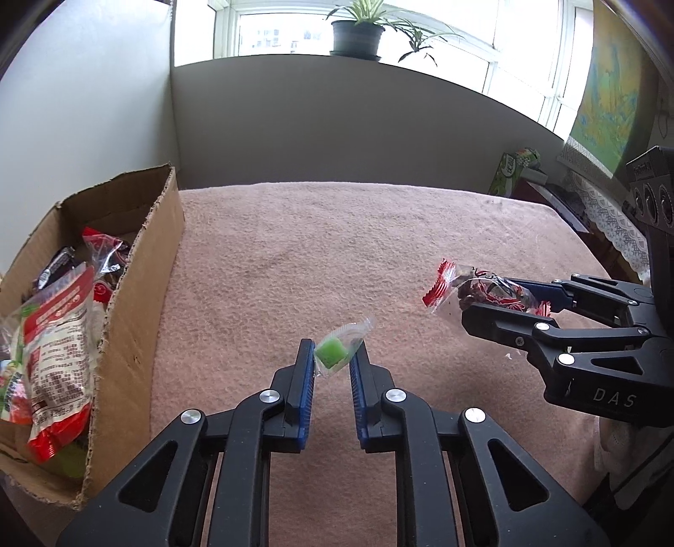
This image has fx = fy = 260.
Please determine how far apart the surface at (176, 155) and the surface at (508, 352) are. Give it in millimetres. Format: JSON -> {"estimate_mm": 817}
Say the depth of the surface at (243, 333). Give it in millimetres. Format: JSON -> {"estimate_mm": 153}
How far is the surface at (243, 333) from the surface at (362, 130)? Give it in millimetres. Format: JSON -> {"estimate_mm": 696}
